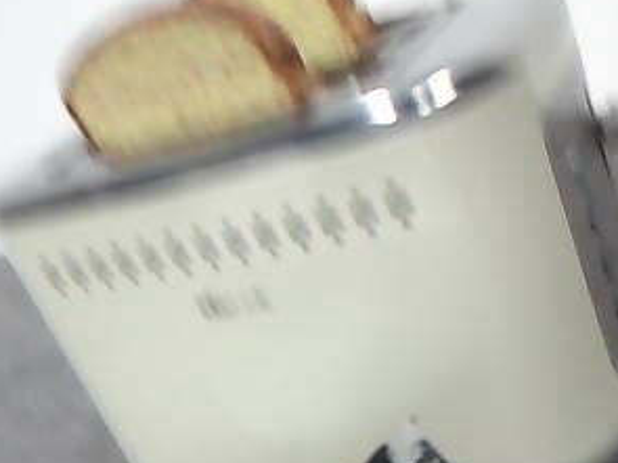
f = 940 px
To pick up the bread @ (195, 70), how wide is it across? 0.048 metres
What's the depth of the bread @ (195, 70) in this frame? 0.343 metres
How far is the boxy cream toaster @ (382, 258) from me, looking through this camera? 0.332 metres
